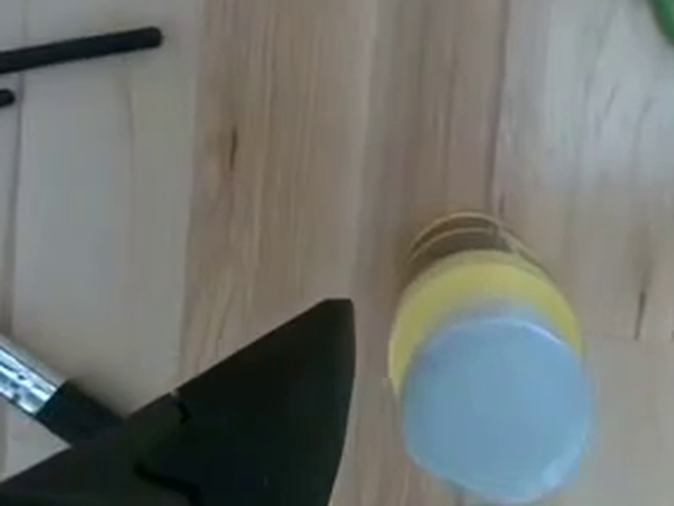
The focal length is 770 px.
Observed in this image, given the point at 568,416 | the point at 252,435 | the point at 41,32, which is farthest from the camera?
the point at 41,32

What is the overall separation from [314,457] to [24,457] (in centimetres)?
15.7

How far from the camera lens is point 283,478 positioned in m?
0.082

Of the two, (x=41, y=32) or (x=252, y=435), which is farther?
(x=41, y=32)

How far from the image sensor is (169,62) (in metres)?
0.202

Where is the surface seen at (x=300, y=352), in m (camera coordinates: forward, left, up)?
(0.088, 0.004, -0.011)

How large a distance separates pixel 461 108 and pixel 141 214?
8.7 centimetres

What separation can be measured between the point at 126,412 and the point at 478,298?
13.5 cm

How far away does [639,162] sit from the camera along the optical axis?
0.190 metres

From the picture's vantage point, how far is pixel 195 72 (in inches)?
7.93

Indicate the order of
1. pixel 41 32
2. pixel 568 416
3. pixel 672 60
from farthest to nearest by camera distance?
pixel 41 32
pixel 672 60
pixel 568 416

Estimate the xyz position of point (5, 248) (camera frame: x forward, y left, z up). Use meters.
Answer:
(0.215, 0.084, 0.002)

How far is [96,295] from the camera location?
21.4 cm

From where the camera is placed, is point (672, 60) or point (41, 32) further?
point (41, 32)

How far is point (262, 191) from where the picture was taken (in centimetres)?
20.4

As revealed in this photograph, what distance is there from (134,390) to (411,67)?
0.112 m

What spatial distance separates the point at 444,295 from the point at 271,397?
4.6 cm

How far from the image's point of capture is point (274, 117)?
7.90 inches

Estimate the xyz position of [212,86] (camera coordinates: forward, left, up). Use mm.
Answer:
(201, 31, 43)

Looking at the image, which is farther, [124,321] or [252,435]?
[124,321]

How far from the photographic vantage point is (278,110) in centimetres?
20.0

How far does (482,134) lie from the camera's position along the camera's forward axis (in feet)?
0.637
